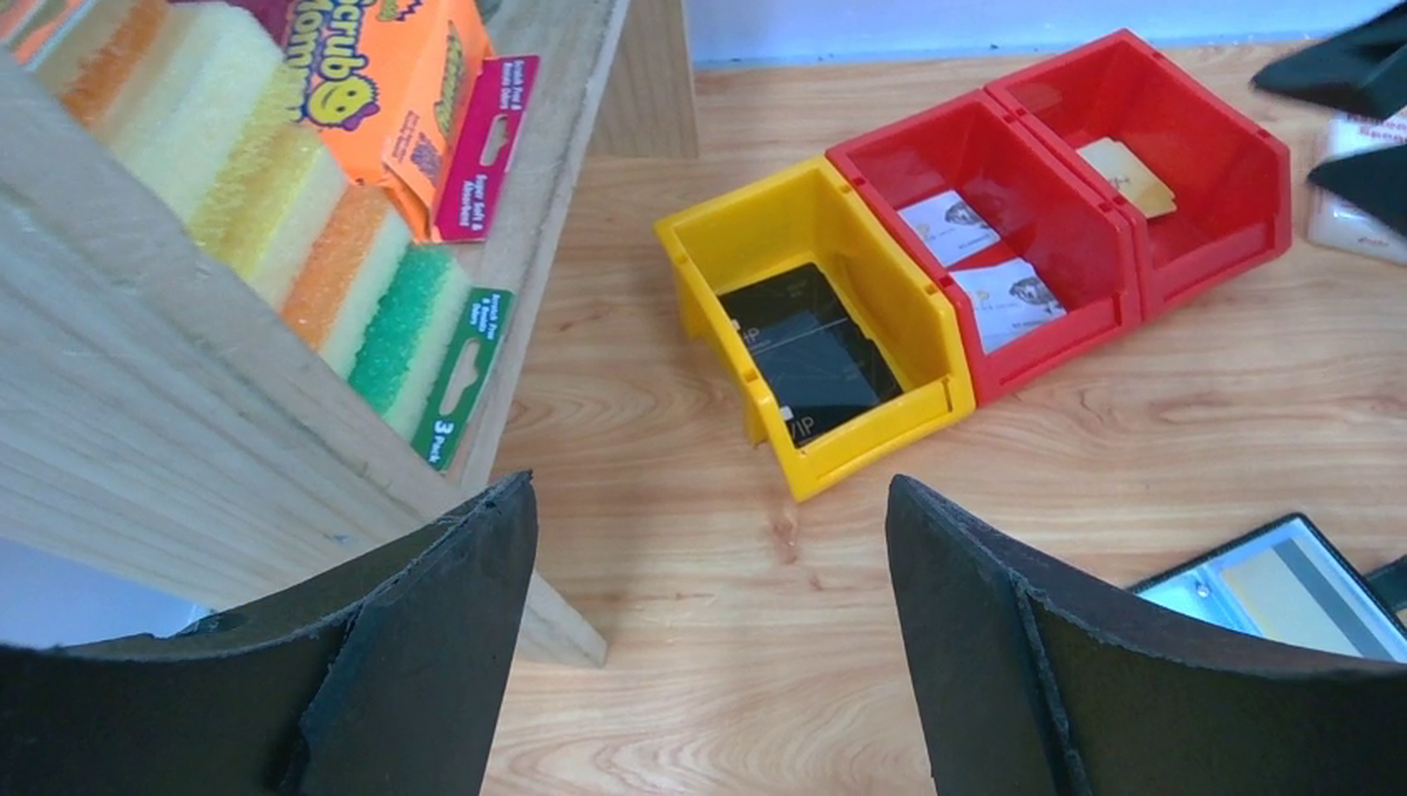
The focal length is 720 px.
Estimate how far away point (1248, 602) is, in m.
0.366
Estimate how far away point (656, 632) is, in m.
0.390
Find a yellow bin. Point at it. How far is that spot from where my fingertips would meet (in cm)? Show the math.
Where the fingertips would meet: at (709, 489), depth ~ 14.9 cm
Yellow bin: at (788, 223), depth ~ 46.7 cm
Ahead = object depth - fingertip depth = 46.7 - 14.9 = 31.8 cm
Right of the fingertips ~ 4.9 cm
Down from the fingertips ~ -13.6 cm
Distance = sqrt(ahead**2 + right**2 + down**2) = sqrt(31.8**2 + 4.9**2 + (-13.6)**2) = 34.9 cm
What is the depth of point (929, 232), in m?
0.503
